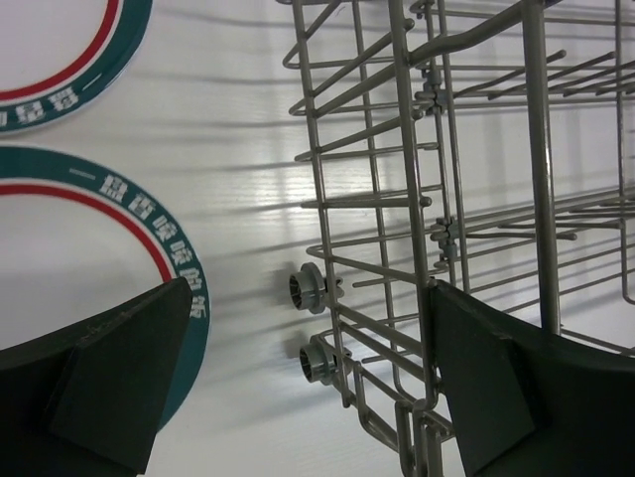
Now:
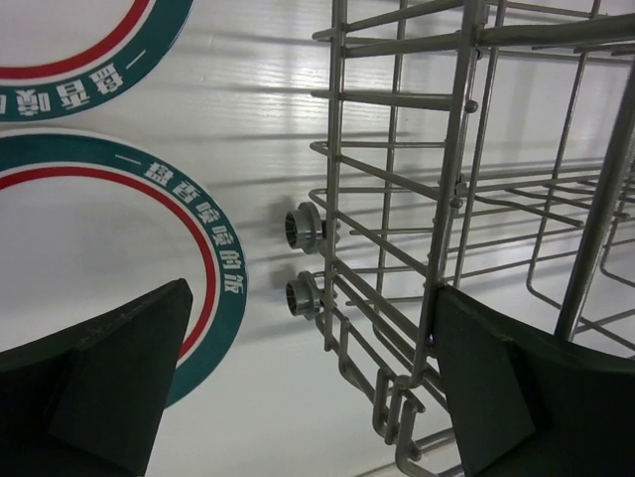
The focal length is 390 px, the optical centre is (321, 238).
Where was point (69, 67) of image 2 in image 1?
[30, 92]
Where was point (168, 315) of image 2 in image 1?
on the gripper
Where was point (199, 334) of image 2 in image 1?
hidden
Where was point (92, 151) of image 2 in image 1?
[47, 165]
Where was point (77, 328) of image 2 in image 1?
on the gripper
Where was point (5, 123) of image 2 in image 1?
out of view
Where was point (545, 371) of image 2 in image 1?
on the gripper
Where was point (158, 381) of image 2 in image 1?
on the gripper
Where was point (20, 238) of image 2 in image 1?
out of view
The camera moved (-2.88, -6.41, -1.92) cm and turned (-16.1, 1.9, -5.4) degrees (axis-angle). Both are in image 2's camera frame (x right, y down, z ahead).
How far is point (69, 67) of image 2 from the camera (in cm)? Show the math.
Match in image 1: (30, 92)
Lens distortion: small
Without the rotation = (30, 92) rotated by (16.1, -1.9, 5.4) degrees = (-23, -95)
Shift in y = -95 - 67 = -162 px
Pixels from centre = -95 - 238 = -333 px
Depth = (focal length * move down - pixels from centre * move ahead) / shift = (390 * (-6.41) - (-333) * (-1.92)) / (-162) = (-2499.9 - 639.36) / (-162) = -3139.26 / (-162) = 19.4 cm
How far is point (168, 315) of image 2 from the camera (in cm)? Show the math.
Match in image 1: it moves with the camera, so can't triangulate
Estimated depth ~ 12.6 cm
